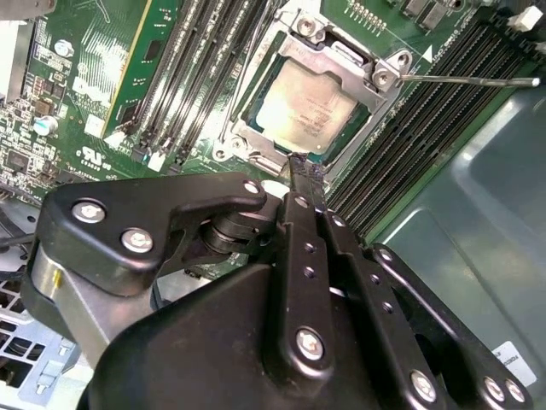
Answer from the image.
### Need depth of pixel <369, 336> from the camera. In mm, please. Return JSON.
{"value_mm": 76}

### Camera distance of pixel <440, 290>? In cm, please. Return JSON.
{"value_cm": 16.9}

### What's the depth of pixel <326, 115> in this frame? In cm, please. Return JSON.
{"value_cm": 17.8}

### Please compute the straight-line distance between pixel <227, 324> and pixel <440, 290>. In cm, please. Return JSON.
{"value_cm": 14.0}

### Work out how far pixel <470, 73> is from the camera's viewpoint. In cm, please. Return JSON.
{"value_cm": 17.2}

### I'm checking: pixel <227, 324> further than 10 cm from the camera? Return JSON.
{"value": false}

